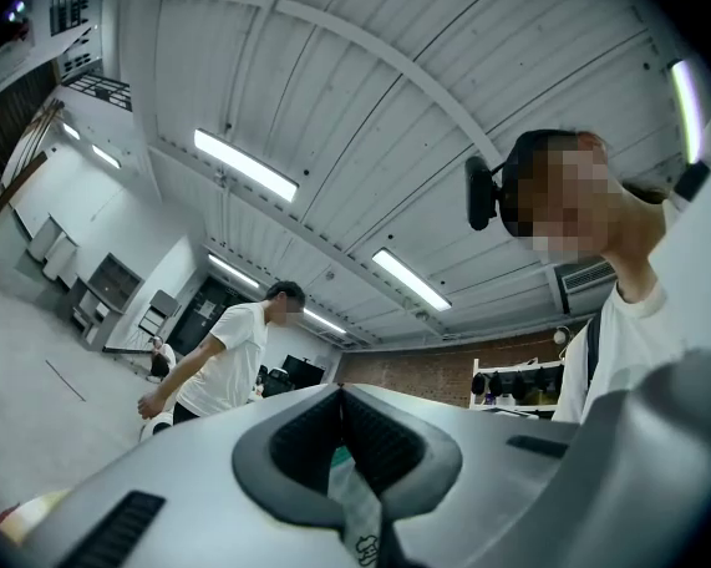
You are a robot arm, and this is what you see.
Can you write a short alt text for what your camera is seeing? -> Wide-angle view past a gripper of people in white shirts in a large workshop-like room.
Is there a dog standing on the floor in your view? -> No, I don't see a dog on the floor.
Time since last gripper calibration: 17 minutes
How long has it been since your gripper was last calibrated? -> 17 minutes
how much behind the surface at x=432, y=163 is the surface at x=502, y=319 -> around 1.32 metres
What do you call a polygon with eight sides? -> A polygon with eight sides is called an octagon.
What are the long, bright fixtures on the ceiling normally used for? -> Lighting the room
